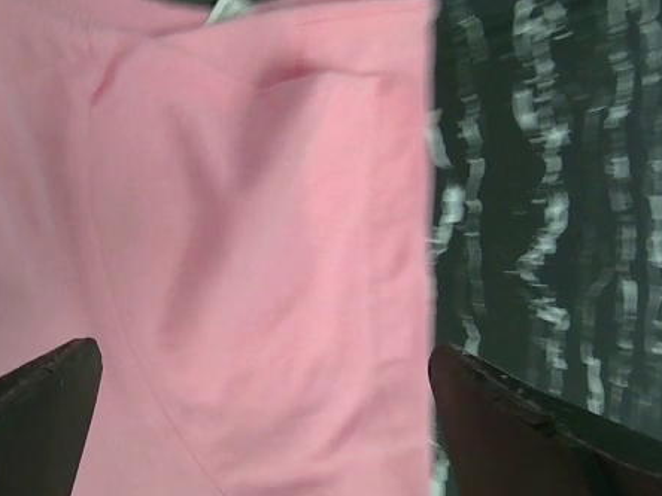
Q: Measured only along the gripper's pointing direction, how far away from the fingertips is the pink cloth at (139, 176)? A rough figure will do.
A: roughly 9 cm
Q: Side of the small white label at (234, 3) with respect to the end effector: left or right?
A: left
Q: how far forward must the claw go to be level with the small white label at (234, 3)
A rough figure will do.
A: roughly 16 cm
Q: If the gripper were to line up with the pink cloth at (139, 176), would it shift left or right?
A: left
